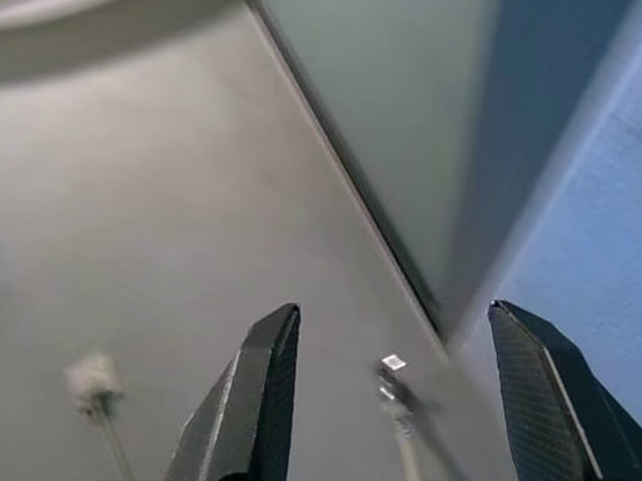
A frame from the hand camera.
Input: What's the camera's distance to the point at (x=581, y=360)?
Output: about 8.1cm
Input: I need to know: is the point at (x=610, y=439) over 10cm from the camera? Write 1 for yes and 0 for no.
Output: 0
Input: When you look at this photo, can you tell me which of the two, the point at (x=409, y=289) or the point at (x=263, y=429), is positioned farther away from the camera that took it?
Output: the point at (x=409, y=289)
